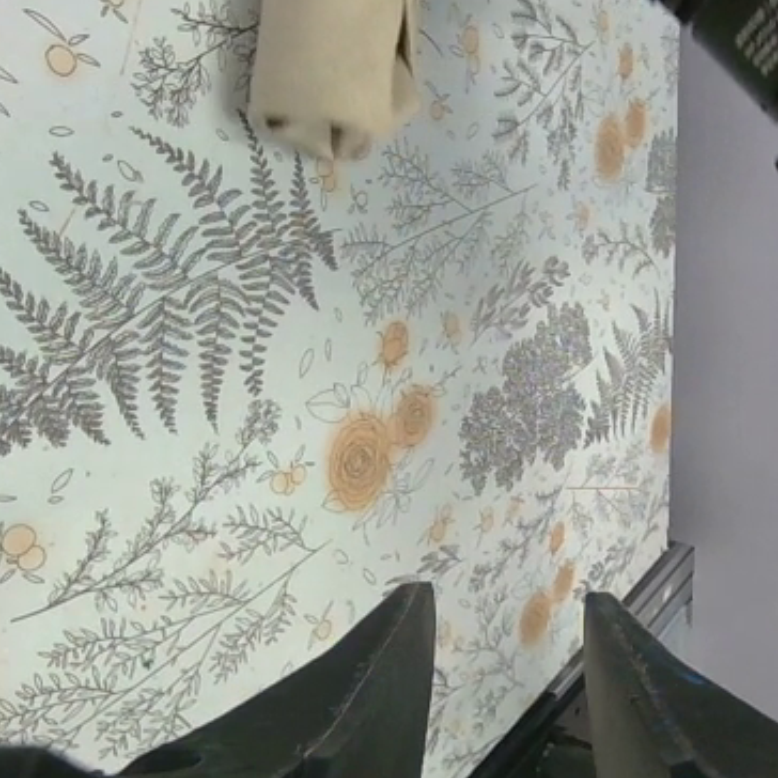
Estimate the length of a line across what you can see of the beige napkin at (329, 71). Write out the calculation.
True size: about 5.4 cm
Endpoints: (253, 71), (413, 71)
Size in the image = 413 - 253 = 160 px
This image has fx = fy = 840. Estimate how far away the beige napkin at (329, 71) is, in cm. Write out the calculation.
Depth = focal length * true size / size in the image = 840 * 5.4 / 160 = 28.4 cm
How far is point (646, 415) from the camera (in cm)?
65.8
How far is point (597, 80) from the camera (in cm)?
49.4
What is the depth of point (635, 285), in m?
0.59
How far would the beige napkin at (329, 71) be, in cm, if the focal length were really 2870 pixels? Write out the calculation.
Depth = focal length * true size / size in the image = 2870 * 5.4 / 160 = 96.9 cm
